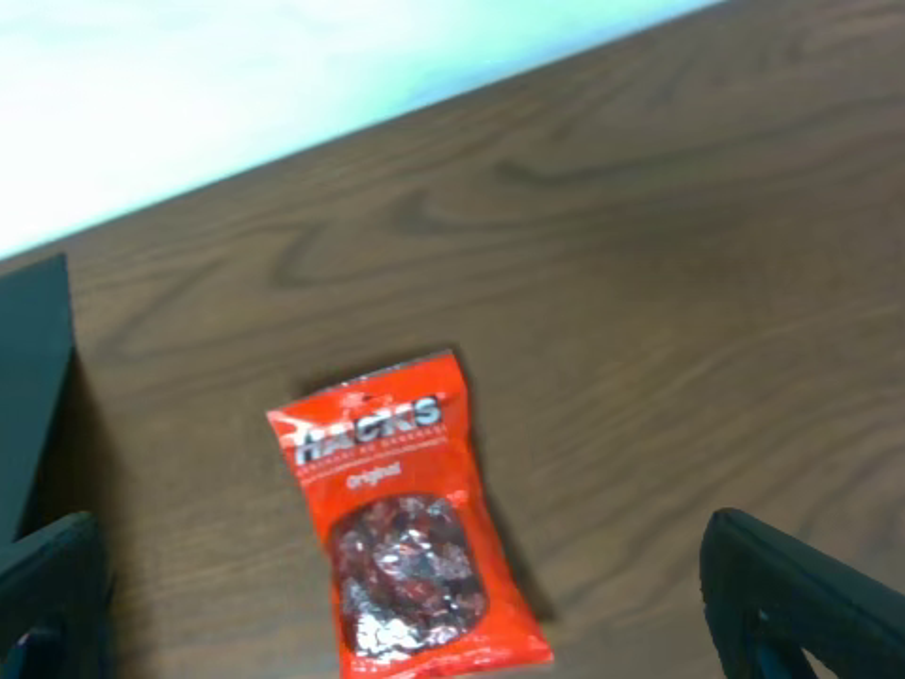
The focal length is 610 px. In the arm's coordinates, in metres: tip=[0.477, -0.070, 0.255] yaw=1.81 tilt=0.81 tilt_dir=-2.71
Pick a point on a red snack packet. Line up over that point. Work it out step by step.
Red snack packet: pixel (434, 621)
Going straight down, the gripper lands at: (483, 564)
Error right in the picture ≈ -0.026 m
Error up in the picture ≈ -0.027 m
Picture right, in the arm's axes = (cos(yaw), sin(yaw)) = (cos(1.81), sin(1.81)) = (-0.237, 0.972)
Picture up, in the arm's axes = (-sin(yaw), cos(yaw)) = (-0.972, -0.237)
Move = error right · picture right + error up · picture up = -0.026 · (-0.237, 0.972) + (-0.027) · (-0.972, -0.237) = (0.032, -0.019) m
Target = tip + move = (0.477, -0.070) + (0.032, -0.019) = (0.509, -0.089) m
Distance to move = √(0.032² + (-0.019)²) = 0.037 m
Lined up to begin with (within 0.02 m)? 0.037 ≥ 0.02, so no
